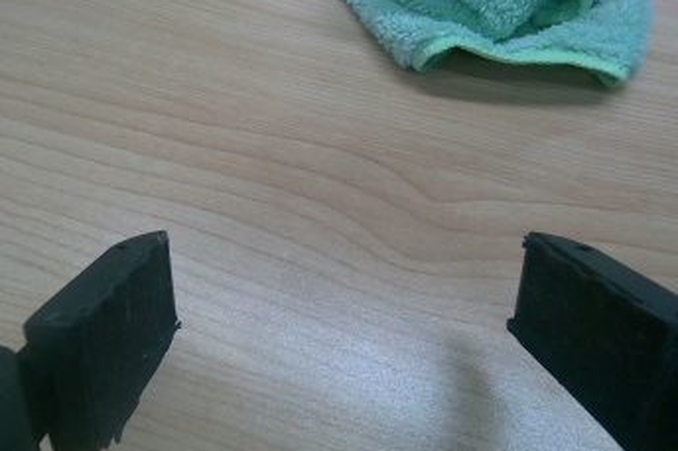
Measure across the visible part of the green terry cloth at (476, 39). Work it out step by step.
True size ~ 10.3 cm
Endpoints: (379, 39), (647, 39)
Size in pixels = 647 - 379 = 268 px
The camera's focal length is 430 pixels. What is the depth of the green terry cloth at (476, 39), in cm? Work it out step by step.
Depth = focal length * true size / size in pixels = 430 * 10.3 / 268 = 16.5 cm
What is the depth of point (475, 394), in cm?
11.1
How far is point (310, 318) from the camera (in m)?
0.125
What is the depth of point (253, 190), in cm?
15.2
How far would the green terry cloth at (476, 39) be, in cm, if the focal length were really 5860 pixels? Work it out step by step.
Depth = focal length * true size / size in pixels = 5860 * 10.3 / 268 = 225.2 cm
